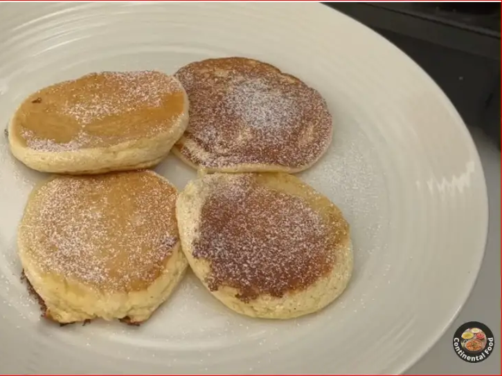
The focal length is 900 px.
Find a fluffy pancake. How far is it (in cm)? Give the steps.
Pixel: (100, 122)
Endpoints: (10, 139), (187, 107)
Size in pixels = √((187 - 10)² + (139 - 107)²) = 180 px
Real size ≈ 8.3 cm
Depth = focal length · real size / size in pixels = 900 · 8.3 / 180 = 41.5 cm
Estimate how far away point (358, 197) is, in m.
0.42
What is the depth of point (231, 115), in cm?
43.3
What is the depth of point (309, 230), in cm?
39.4
